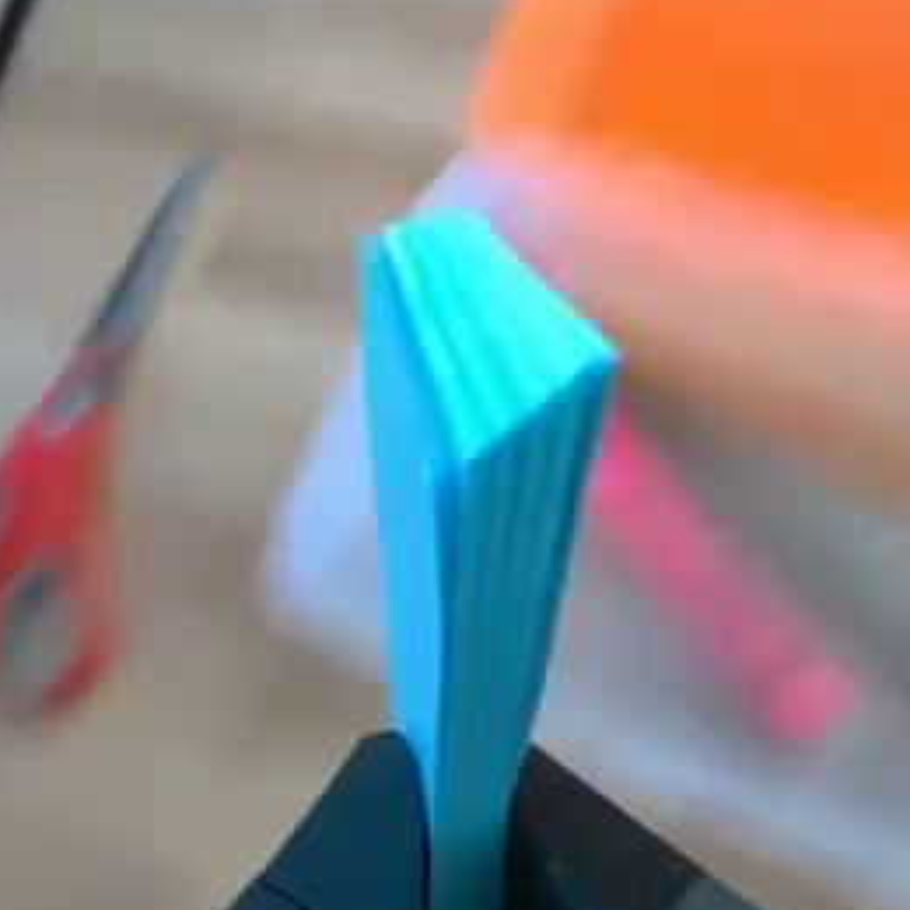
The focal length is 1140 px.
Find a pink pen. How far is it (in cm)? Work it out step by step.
Pixel: (729, 607)
Opposite edges: (669, 615), (744, 553)
Apparent span = sqrt((744 - 669)^2 + (615 - 553)^2) = 97 px
True span ≈ 2.6 cm
Distance from the camera = focal length * true span / apparent span = 1140 * 2.6 / 97 = 30.6 cm
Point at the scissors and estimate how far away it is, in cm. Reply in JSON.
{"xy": [8, 624], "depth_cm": 35.8}
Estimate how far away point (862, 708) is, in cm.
28.5
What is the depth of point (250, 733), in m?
0.33
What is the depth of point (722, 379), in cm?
30.7
